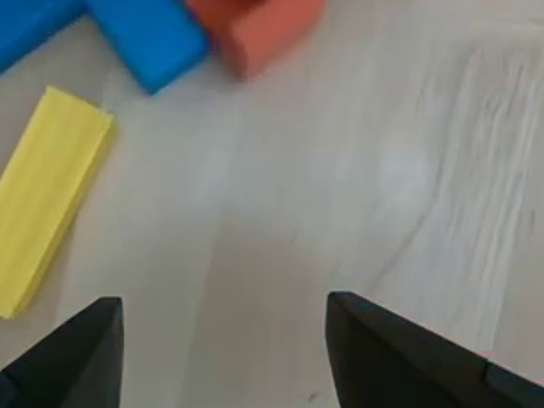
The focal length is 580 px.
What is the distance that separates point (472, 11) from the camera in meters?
0.20

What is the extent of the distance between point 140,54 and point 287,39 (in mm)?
45

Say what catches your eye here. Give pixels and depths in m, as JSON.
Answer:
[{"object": "yellow bar", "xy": [32, 201], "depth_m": 0.169}]

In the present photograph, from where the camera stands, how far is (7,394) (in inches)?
2.44

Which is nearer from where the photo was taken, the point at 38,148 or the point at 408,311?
the point at 38,148

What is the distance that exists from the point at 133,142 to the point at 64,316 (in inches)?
2.46

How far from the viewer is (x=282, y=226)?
193 millimetres

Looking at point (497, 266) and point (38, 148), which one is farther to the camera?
point (497, 266)

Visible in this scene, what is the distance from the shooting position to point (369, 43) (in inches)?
7.87

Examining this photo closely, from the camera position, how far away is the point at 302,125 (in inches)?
7.70

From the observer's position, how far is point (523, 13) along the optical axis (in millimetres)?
207

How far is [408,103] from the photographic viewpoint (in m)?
0.20

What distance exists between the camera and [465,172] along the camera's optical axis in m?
0.20

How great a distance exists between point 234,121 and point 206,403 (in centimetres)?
9.3

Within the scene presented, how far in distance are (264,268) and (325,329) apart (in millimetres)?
91

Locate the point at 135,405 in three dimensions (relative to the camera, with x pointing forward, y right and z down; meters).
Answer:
(0.183, -0.045, 0.066)

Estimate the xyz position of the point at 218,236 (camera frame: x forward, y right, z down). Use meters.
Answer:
(0.190, -0.018, 0.011)
